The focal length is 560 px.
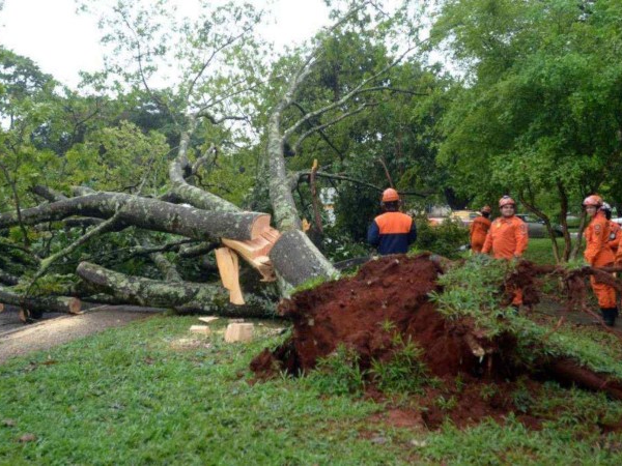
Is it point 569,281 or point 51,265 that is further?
point 51,265

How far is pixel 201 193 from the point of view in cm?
837

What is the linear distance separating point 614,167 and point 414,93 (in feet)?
12.7

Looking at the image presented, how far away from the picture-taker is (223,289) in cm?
743

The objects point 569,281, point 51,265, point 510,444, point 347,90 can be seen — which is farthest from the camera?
point 347,90

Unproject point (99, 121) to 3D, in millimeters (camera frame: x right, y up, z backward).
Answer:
(-4355, 2290, -11647)

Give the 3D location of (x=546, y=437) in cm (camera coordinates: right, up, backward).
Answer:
(131, -114, -312)

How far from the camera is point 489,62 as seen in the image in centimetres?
878

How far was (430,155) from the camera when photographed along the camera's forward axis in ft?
38.3

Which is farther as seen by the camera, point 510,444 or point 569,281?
point 569,281

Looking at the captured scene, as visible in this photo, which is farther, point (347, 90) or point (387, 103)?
point (347, 90)

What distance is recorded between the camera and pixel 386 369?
151 inches

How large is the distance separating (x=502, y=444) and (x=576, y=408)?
0.75 m

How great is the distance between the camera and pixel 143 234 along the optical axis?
1015cm

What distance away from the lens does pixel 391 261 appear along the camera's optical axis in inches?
178

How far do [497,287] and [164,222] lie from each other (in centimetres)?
493

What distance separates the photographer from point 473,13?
337 inches

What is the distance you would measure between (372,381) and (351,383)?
0.15 metres

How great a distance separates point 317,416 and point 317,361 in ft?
2.36

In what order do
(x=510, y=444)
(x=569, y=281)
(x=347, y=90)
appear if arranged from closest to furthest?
(x=510, y=444), (x=569, y=281), (x=347, y=90)

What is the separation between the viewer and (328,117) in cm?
1303

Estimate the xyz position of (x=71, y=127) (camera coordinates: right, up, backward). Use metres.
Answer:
(-4.48, 1.96, -10.59)

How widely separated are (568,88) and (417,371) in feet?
19.2
